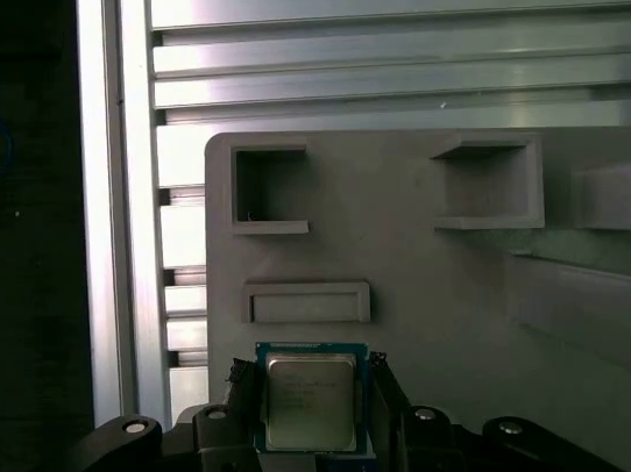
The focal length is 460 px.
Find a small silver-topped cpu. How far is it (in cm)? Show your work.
Pixel: (310, 385)
Endpoints: (310, 354), (310, 450)
Apparent size = 450 - 354 = 96 px
True size: about 3.1 cm
Depth = focal length * true size / apparent size = 460 * 3.1 / 96 = 14.9 cm
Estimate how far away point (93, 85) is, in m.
0.230
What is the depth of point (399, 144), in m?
0.221
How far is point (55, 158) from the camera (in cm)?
107.9
